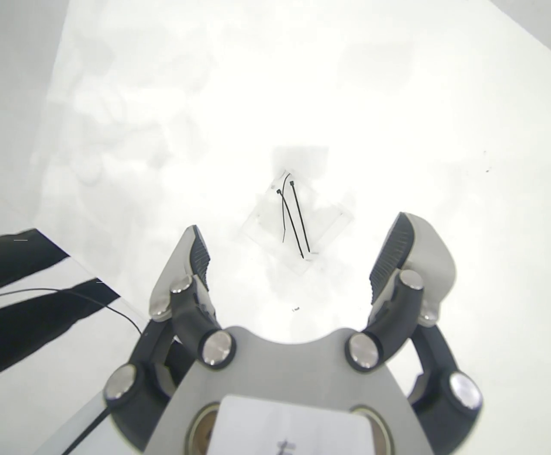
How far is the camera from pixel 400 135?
21.3 centimetres

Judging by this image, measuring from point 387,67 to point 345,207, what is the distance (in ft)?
0.51

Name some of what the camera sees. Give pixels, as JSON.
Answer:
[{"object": "thin black cable", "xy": [107, 306]}, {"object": "small clear sheet", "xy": [327, 224]}]

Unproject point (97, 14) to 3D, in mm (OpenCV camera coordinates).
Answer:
(-248, -252, 240)

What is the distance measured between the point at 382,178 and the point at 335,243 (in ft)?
0.32

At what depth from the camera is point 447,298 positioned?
240mm

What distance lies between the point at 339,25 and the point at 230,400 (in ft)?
0.97

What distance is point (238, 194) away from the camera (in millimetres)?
259

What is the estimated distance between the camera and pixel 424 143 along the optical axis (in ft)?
0.69

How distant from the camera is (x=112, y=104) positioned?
262 millimetres

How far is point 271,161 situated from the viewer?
24.3 centimetres

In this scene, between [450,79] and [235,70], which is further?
[235,70]

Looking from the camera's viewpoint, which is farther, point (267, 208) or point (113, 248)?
point (113, 248)

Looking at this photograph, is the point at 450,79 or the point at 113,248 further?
the point at 113,248

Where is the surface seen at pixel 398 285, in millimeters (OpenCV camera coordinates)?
(39, 27, 70)

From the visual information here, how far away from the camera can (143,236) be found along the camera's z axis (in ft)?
0.99

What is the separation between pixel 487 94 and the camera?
0.631ft

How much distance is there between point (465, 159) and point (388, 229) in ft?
0.35
